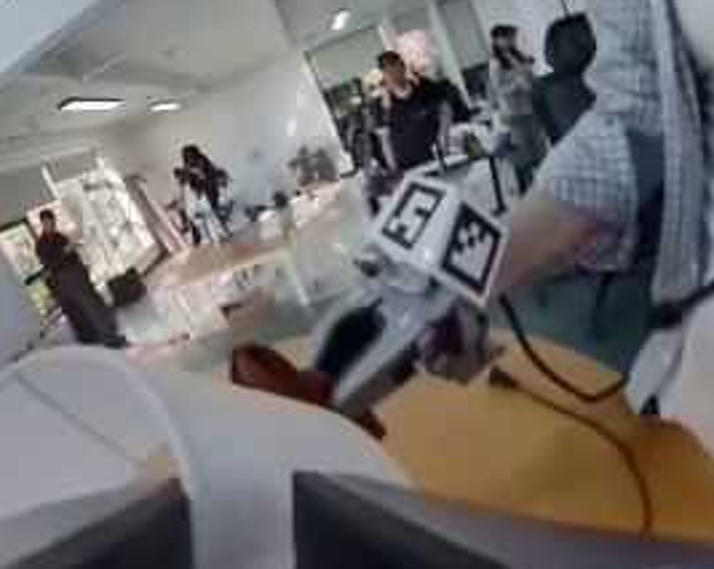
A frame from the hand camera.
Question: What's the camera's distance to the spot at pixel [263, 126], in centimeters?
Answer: 534.2 cm.

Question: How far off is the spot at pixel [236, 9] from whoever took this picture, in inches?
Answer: 128.6 in.

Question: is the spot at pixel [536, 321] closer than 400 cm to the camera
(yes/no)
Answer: Yes.

